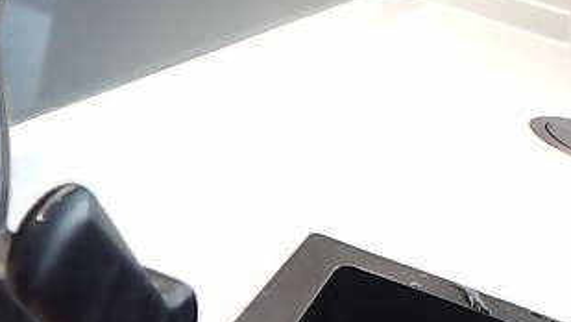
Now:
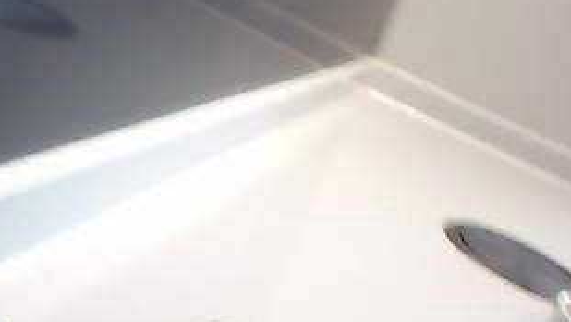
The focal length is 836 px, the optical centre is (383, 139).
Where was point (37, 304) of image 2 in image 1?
[141, 229]
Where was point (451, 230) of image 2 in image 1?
[538, 126]
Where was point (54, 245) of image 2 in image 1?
[148, 175]
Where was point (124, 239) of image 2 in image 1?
[214, 164]
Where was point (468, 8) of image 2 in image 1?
out of view
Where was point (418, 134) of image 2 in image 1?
[492, 39]
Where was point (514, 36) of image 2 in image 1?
out of view
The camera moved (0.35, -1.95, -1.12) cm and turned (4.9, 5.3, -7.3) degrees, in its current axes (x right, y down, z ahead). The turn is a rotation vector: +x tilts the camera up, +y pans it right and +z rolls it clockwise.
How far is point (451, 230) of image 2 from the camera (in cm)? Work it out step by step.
In image 1: (538, 126)
Lens distortion: small
With the camera's turn undone = (538, 126) rotated by (-4.9, -5.3, 7.3) degrees = (456, 212)
Disparity in y = 212 - 230 = -18 px
Pixels from centre = 212 - 139 = 73 px
Depth = (focal length * move down - pixels from centre * move ahead) / disparity = (836 * (-1.95) - 73 * (-1.12)) / (-18) = (-1630.2 - (-81.76)) / (-18) = -1548.44 / (-18) = 86.0 cm
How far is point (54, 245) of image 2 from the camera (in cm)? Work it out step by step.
In image 1: (148, 175)
Lens distortion: small
With the camera's turn undone = (148, 175) rotated by (-4.9, -5.3, 7.3) degrees = (53, 213)
Disparity in y = 213 - 245 = -32 px
Pixels from centre = 213 - 139 = 74 px
Depth = (focal length * move down - pixels from centre * move ahead) / disparity = (836 * (-1.95) - 74 * (-1.12)) / (-32) = (-1630.2 - (-82.88)) / (-32) = -1547.32 / (-32) = 48.4 cm
